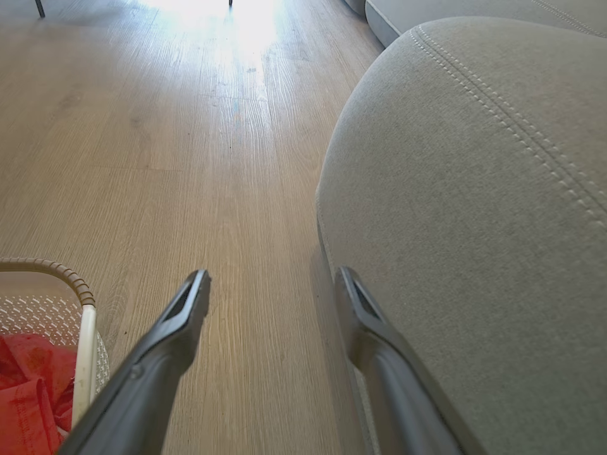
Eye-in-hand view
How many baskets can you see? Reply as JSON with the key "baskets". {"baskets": 1}
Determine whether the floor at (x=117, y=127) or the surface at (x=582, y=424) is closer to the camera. the surface at (x=582, y=424)
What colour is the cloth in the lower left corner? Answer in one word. Red
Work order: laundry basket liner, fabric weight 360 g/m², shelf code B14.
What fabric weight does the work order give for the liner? The work order gives a fabric weight of 360 g/m².
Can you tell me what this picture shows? A gripper's two dark fingers reach out over a wood-look floor, between a padded, stitched piece of upholstered furniture on the right and a basket with cloth in it on the left.
